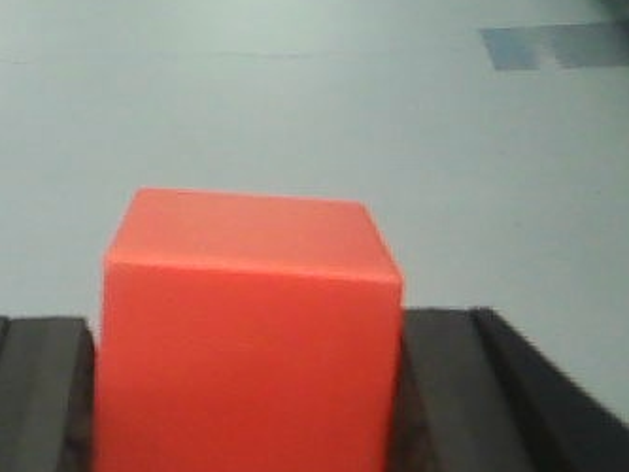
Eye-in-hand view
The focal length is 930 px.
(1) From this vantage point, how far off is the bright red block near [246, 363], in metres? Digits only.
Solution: 0.12
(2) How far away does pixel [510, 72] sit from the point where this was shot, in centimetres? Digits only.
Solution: 176
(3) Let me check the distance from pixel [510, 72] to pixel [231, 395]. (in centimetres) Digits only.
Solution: 171
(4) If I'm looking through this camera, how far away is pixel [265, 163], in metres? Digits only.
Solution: 1.56
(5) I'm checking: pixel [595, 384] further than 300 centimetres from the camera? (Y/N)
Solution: N
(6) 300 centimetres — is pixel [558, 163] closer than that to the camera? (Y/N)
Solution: Y
